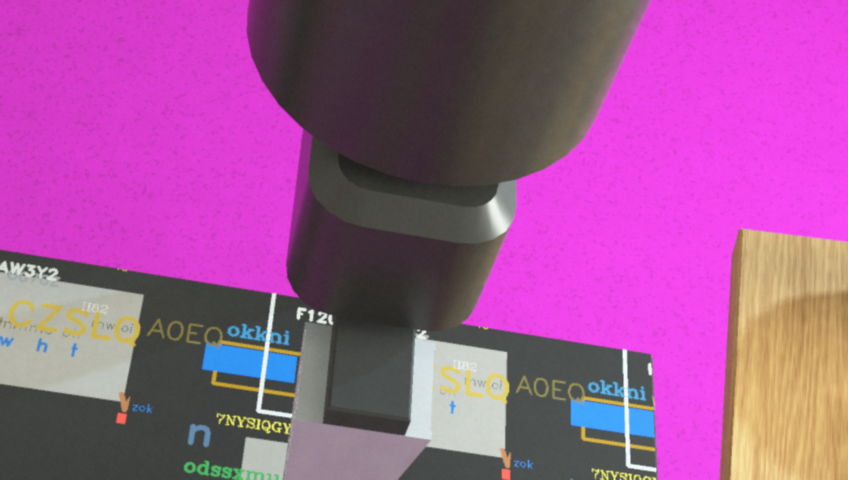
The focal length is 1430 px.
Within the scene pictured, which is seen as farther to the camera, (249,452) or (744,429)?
(744,429)

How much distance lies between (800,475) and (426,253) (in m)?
0.512

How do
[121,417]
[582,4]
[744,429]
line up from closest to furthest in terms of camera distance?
[582,4]
[121,417]
[744,429]

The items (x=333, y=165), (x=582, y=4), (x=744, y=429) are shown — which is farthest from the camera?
(x=744, y=429)

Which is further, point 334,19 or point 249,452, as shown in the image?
point 249,452

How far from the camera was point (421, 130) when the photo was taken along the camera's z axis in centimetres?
22.4

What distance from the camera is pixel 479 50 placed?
210 mm

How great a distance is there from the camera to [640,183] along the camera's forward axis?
1726 mm

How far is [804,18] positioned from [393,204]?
1741mm

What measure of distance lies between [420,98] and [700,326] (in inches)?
56.34

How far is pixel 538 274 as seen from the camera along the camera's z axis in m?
1.654

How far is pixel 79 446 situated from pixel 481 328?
0.345 feet

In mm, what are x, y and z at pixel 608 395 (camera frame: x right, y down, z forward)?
(47, 40, 365)

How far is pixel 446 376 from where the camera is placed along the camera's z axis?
35.8cm

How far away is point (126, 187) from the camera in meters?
1.736

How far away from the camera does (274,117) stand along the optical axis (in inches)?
70.67

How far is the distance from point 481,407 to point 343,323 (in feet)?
0.338

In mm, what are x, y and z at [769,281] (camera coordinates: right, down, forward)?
(186, 22, 769)

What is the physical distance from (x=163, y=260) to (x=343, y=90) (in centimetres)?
148.0

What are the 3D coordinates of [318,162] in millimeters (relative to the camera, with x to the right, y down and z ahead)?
(-18, -13, 239)

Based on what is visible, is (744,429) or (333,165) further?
(744,429)

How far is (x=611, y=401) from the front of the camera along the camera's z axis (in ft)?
1.196

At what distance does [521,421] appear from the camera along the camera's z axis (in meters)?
0.356
